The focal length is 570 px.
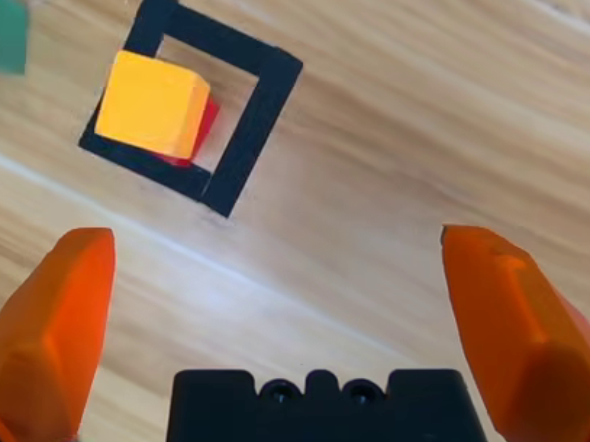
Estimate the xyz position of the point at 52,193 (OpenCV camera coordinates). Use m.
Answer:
(-0.149, -0.017, 0.339)

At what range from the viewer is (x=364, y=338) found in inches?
13.60

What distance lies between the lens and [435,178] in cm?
33.7

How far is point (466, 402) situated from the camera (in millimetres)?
80

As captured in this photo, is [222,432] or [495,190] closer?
[222,432]

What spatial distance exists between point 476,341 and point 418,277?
0.215 meters

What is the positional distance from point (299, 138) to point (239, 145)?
3.5 cm

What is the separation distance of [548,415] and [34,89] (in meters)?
0.327

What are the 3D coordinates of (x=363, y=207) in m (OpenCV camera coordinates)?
(0.040, -0.008, 0.339)

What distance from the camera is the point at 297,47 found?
33.1cm

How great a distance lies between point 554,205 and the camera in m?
0.337

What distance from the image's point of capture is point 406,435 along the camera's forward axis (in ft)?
0.246

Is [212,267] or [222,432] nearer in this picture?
[222,432]

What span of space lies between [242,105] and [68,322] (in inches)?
9.63

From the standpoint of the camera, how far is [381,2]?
32.8 cm

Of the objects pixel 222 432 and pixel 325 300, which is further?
pixel 325 300

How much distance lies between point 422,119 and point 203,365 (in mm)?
198

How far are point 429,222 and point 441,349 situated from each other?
77mm

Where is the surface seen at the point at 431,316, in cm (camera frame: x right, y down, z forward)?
(8.0, 5.7, 34.4)

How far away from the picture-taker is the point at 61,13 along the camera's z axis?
330 millimetres

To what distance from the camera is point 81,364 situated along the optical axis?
11.1cm
